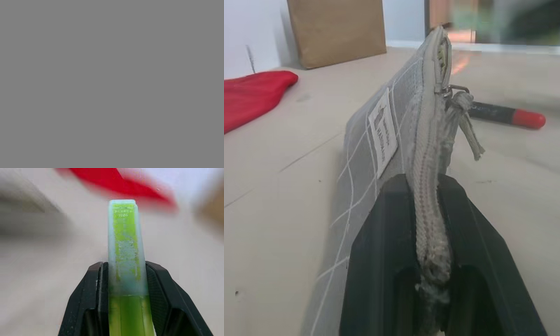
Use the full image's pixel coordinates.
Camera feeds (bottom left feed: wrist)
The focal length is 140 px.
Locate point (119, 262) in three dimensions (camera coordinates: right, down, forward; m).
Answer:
(0.006, 0.006, 0.086)

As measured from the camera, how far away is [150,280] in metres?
0.078

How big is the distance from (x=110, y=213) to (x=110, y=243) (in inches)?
1.08

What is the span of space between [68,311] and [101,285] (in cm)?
2.0

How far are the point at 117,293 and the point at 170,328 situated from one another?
30mm

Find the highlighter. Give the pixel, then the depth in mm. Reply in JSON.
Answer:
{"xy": [123, 248], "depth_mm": 91}

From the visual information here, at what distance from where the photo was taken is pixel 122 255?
0.088 metres

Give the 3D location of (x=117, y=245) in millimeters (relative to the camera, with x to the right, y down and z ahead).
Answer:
(4, -4, 92)

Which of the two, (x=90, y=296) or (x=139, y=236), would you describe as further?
(x=139, y=236)

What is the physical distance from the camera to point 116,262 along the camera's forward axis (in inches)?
3.39

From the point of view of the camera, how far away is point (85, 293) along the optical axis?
63 mm

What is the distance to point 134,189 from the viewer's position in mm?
427

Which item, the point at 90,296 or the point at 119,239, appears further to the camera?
the point at 119,239

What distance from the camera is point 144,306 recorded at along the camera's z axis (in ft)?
0.248

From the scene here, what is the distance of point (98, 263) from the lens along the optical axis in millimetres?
91

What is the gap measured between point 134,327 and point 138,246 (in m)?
0.048

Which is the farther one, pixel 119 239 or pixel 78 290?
pixel 119 239

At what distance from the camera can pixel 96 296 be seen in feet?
0.200
